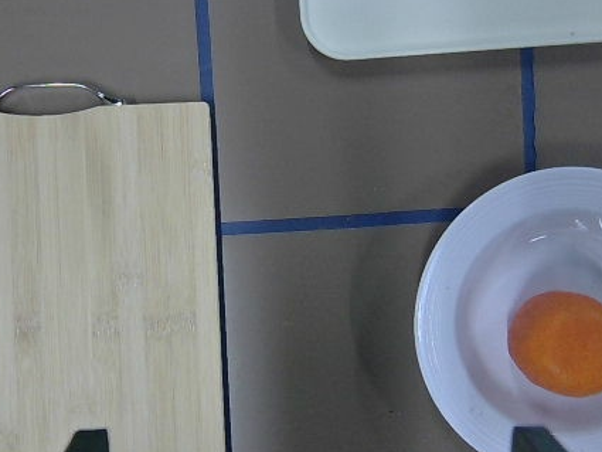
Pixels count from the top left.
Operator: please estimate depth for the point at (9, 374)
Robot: 18.4 in
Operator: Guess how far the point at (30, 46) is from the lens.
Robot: 18.6 in
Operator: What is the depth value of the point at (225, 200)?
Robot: 19.3 in
